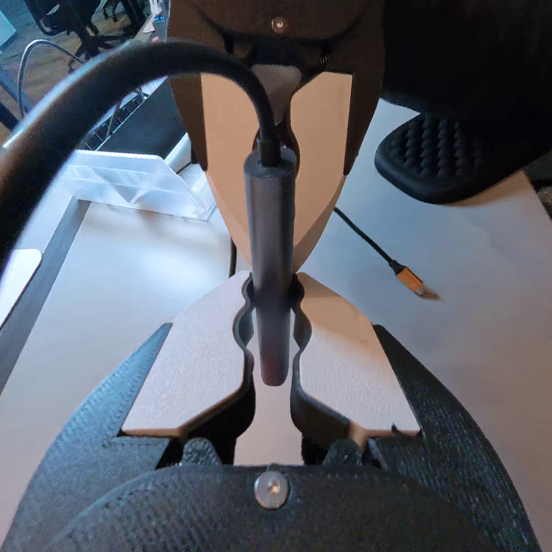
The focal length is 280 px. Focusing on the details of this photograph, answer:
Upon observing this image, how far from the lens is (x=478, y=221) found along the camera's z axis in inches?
11.00

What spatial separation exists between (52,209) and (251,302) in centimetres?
51.3

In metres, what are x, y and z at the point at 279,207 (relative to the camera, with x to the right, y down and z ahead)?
(0.001, -0.020, 0.086)

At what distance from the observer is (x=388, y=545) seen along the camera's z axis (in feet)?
0.133

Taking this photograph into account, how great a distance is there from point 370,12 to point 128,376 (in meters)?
0.167

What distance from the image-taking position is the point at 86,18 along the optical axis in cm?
284.2

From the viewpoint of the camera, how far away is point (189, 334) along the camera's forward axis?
89 millimetres

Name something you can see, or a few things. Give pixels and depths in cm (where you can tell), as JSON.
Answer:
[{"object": "slim grey USB hub", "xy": [270, 236], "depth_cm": 9.2}, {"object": "black padded armrest", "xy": [447, 156], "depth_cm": 30.8}, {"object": "white table", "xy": [483, 378], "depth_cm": 20.7}, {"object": "clear plastic organiser", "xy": [141, 185]}]

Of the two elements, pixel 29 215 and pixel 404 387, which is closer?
pixel 29 215

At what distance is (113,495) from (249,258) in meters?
0.107

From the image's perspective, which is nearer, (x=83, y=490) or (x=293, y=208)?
(x=83, y=490)

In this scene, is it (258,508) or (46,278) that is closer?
(258,508)

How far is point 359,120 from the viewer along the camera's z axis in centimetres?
13.3

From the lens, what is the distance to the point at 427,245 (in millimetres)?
279

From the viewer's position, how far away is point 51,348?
31.5 centimetres

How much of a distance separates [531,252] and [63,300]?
0.505 m

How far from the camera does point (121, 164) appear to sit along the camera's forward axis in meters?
0.318

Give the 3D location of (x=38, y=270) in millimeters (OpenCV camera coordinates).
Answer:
(-336, -6, 397)
